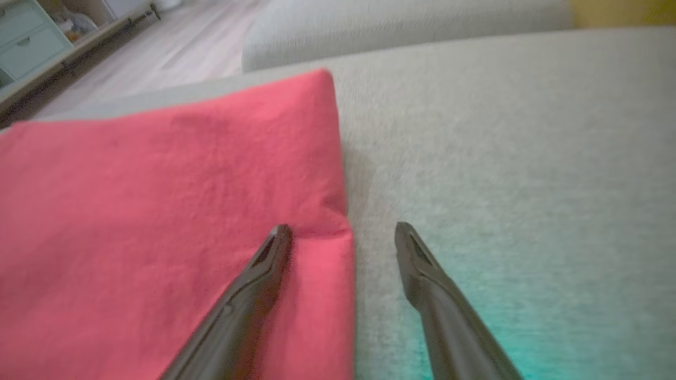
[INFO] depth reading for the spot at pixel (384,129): 14.9 cm.
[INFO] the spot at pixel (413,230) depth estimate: 9.9 cm.
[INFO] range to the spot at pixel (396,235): 10.2 cm.
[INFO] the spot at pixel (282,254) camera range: 9.3 cm.
